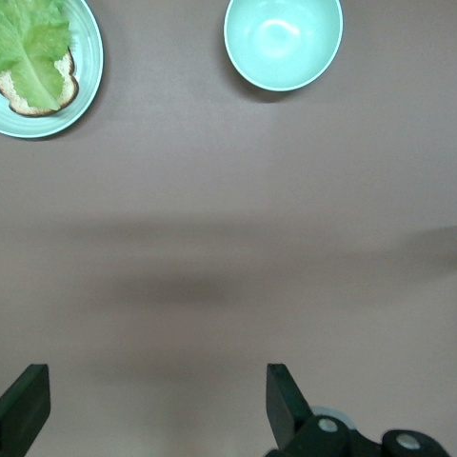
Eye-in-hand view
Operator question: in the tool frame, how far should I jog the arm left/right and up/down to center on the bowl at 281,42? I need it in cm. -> 13.2 cm right, then 27.0 cm up
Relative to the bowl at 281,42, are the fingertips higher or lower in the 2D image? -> Lower
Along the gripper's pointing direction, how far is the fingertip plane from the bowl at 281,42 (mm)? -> About 312 mm
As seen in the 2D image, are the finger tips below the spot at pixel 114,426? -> No
